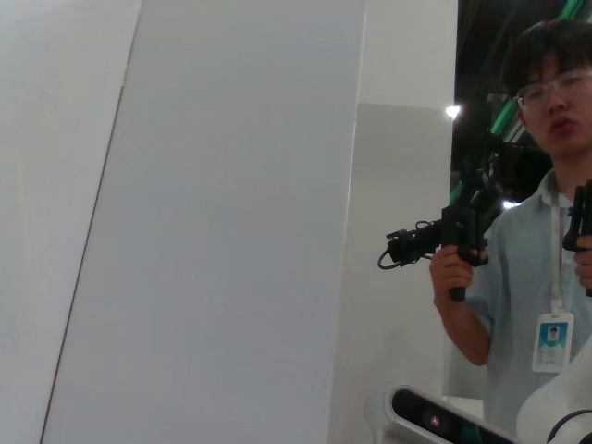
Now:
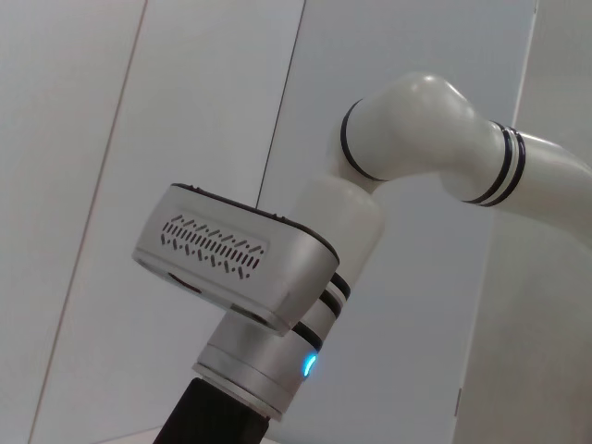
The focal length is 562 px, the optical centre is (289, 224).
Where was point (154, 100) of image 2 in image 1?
out of view
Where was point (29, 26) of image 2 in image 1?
out of view
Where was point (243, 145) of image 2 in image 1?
[46, 264]
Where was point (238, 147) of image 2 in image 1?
[38, 267]
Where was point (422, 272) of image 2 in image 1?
[266, 397]
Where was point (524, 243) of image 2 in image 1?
[353, 336]
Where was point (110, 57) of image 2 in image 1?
out of view
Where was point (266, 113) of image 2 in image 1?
[76, 223]
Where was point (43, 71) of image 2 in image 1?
out of view
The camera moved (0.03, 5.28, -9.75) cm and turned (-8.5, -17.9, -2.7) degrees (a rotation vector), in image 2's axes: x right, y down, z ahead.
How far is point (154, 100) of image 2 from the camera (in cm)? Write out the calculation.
In image 1: out of view, so can't triangulate
Estimated depth ≈ 67.6 cm
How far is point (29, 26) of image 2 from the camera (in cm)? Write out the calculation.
In image 1: out of view, so can't triangulate
Estimated depth ≈ 50.1 cm
